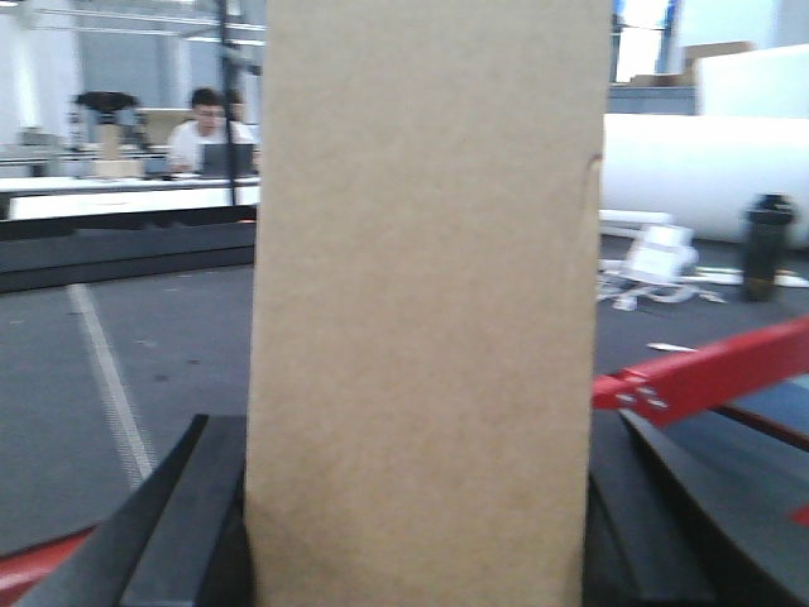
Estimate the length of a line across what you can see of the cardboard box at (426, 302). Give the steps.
Real span ≈ 5.1 cm
Edge pixels: (255, 295), (594, 310)
Apparent span = √((594 − 255)² + (310 − 295)²) = 339 px
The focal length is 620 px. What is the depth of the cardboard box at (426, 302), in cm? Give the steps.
Distance = focal length × real span ÷ apparent span = 620 × 5.1 ÷ 339 = 9.3 cm
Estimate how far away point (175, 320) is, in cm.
105.0
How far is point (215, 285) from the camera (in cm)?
124.8
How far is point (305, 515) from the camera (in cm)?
9.2
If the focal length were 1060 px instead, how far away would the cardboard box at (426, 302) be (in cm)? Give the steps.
Distance = focal length × real span ÷ apparent span = 1060 × 5.1 ÷ 339 = 15.9 cm
